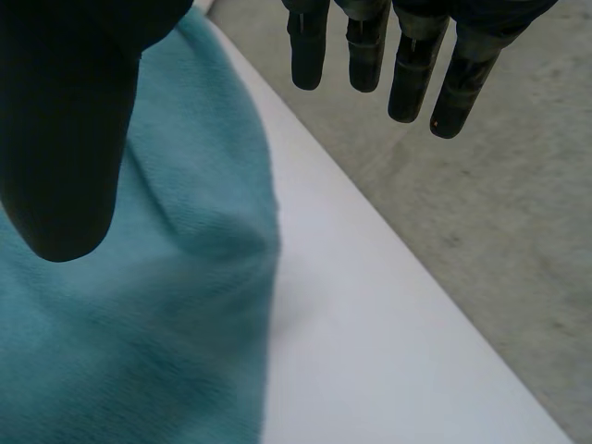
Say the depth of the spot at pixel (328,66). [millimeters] 743mm.
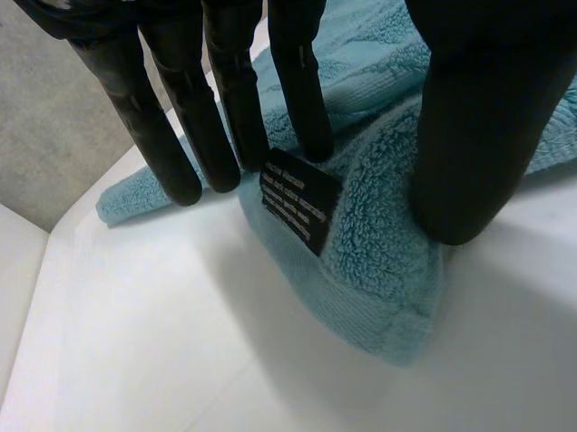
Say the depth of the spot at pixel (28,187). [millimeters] 544mm.
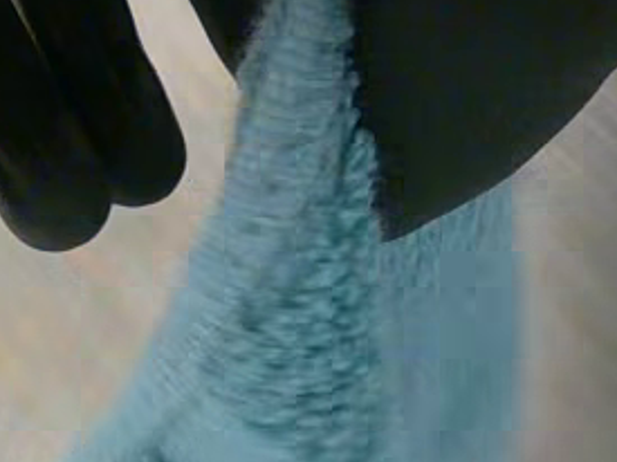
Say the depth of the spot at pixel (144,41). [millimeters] 591mm.
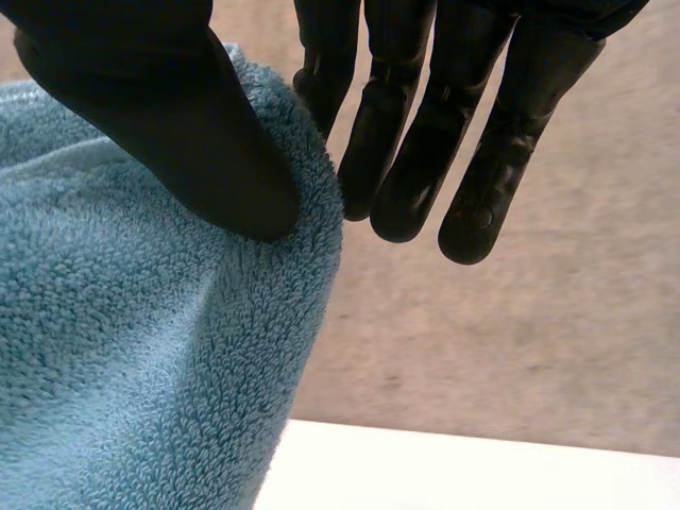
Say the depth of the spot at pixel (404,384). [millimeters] 626mm.
